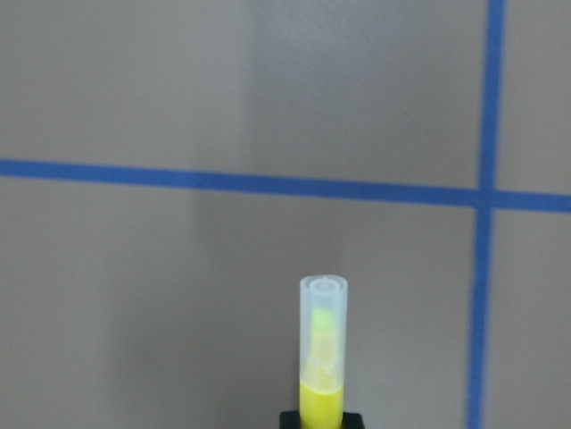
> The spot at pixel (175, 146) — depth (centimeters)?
That's 25.1 centimeters.
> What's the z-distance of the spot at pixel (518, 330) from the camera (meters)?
Roughly 0.234 meters.
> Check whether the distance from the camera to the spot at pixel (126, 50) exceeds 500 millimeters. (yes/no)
No.
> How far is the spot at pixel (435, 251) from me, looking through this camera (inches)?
It's 9.4 inches away.
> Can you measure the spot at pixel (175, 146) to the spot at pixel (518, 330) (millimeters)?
I'd say 228 millimeters.
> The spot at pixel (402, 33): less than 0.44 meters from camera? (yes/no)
Yes.
